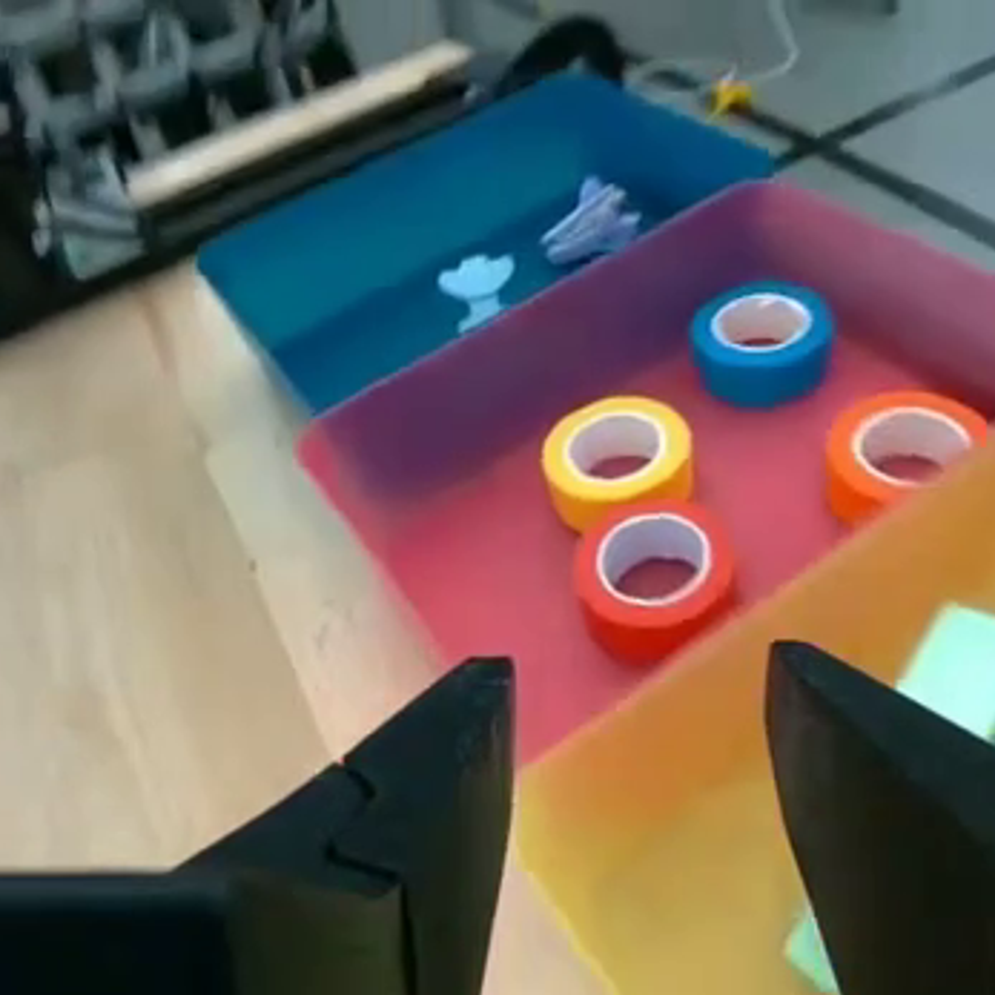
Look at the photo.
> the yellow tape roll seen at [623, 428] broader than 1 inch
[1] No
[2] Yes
[2] Yes
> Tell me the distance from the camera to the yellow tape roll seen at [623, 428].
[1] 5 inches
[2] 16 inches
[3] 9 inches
[2] 16 inches
